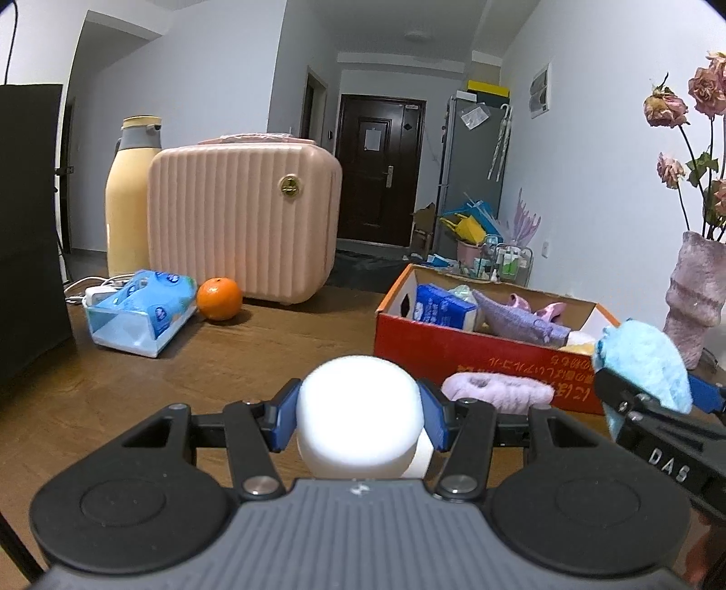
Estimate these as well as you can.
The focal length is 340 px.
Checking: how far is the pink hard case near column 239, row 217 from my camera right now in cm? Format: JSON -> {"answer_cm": 45.3}
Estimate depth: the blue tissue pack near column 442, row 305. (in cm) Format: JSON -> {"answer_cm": 34.7}
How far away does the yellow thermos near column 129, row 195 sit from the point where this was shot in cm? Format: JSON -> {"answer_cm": 47.7}
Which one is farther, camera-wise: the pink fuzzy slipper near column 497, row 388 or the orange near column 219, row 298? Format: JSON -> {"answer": "orange"}
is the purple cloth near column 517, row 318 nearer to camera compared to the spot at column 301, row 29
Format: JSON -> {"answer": true}
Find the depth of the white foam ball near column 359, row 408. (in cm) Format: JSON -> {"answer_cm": 11.8}
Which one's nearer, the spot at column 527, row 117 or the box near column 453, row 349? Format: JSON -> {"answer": "box near column 453, row 349"}
